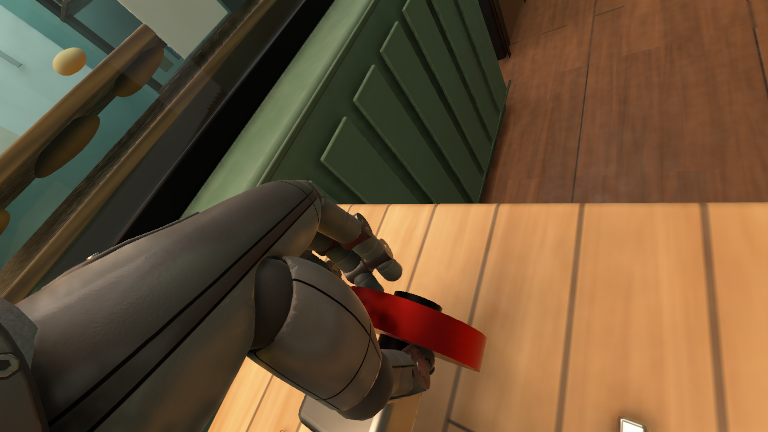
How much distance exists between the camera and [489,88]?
53.90 inches

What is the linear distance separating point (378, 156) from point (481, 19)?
0.990 m

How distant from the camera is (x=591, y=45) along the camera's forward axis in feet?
4.979

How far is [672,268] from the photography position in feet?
0.726

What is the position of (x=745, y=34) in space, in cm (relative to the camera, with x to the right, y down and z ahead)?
(138.0, -69.3, 112.1)

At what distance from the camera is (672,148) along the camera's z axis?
1053 millimetres

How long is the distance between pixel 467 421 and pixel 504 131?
1.539 meters

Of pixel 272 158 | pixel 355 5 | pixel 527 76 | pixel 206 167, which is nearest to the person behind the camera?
pixel 272 158

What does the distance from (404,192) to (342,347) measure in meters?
0.753

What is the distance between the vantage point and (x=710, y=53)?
1.156 m

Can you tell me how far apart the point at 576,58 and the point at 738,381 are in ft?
5.951

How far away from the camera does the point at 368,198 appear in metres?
0.719

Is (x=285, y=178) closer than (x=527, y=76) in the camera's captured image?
Yes

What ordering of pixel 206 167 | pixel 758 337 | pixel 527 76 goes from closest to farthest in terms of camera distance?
pixel 758 337 < pixel 206 167 < pixel 527 76

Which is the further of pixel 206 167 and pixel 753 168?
pixel 753 168

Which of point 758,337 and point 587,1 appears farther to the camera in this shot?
point 587,1

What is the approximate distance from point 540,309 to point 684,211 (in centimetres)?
13.7

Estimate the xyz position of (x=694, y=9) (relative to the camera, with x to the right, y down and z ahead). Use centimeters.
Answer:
(137.2, -91.3, 129.7)

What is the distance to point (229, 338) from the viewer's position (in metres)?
0.066

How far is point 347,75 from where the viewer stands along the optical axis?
689 mm

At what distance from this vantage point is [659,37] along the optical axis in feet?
4.333

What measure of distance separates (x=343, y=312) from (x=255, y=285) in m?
0.028

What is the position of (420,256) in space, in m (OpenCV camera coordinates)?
(0.044, 0.049, 0.355)
